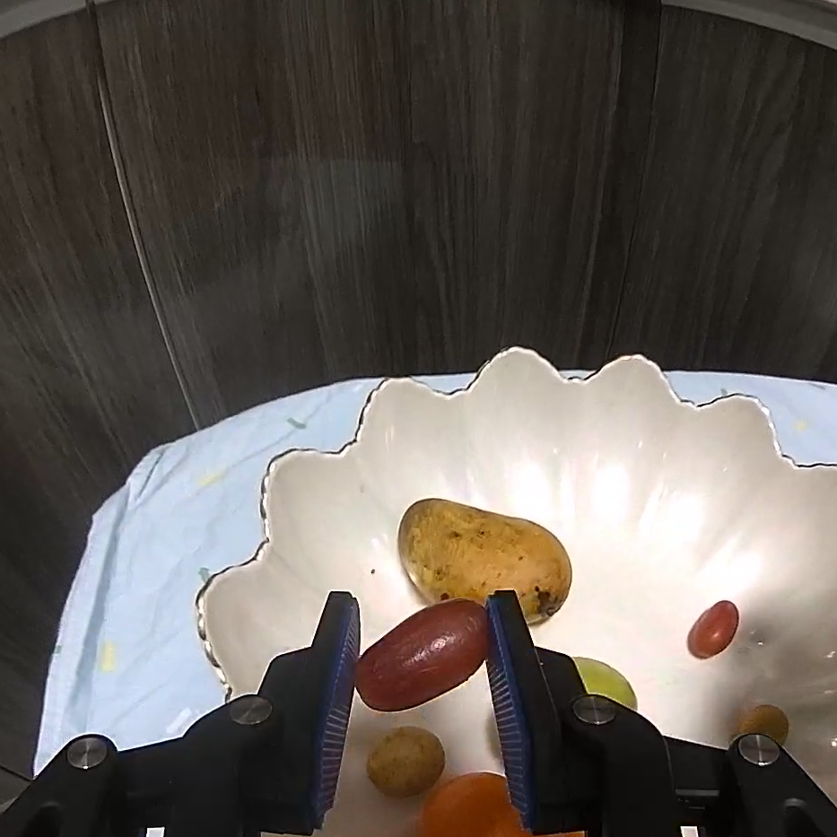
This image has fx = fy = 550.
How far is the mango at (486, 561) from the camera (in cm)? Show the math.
True span ≈ 7.2 cm
Endpoints: (397, 543), (571, 579)
Apparent span = √((571 − 397)² + (579 − 543)²) = 178 px
Distance = focal length × true span / apparent span = 550 × 7.2 / 178 = 22.2 cm
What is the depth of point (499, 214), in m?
0.433
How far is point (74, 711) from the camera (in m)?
0.191
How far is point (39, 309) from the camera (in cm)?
24.8
